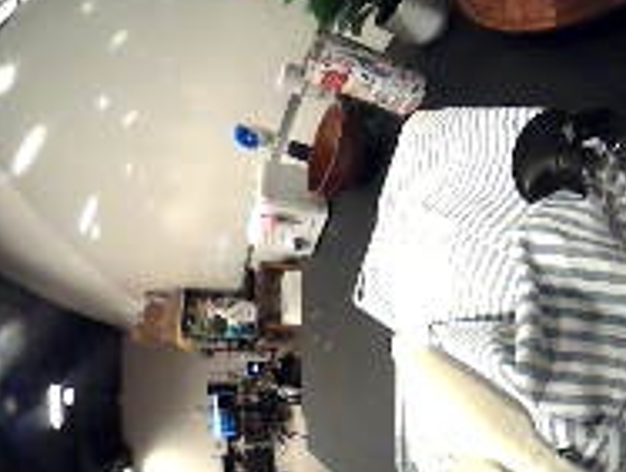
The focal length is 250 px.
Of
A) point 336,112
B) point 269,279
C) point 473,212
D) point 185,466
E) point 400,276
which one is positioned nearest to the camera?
point 473,212

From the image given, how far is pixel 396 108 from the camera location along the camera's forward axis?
383mm

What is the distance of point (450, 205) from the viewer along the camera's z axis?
0.830 feet

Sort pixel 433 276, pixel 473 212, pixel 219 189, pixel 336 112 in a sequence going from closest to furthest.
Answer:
pixel 473 212 < pixel 433 276 < pixel 336 112 < pixel 219 189

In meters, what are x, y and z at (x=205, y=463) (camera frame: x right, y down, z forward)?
(-2.432, 4.556, 3.705)

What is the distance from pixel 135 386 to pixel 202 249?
5.356m

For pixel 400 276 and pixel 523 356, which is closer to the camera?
pixel 523 356

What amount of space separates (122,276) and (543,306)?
2.664 meters

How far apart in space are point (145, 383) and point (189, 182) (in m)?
5.834

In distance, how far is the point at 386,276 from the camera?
14.04 inches

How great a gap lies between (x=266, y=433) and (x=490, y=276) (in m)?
5.252

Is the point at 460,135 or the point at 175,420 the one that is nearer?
the point at 460,135

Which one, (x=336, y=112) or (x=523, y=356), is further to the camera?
(x=336, y=112)

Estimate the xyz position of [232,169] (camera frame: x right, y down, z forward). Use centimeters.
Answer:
(-31.7, -27.1, 99.9)

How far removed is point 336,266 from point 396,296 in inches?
10.09

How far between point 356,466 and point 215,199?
1.152 meters

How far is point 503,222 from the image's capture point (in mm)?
183

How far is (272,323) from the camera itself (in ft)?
4.724

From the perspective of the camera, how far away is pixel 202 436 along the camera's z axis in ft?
13.306

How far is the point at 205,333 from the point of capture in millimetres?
1496

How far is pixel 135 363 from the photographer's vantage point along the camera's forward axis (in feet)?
15.374

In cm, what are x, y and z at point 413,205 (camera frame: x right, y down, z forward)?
(12.9, -4.3, 31.8)

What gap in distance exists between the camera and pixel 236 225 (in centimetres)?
137.6
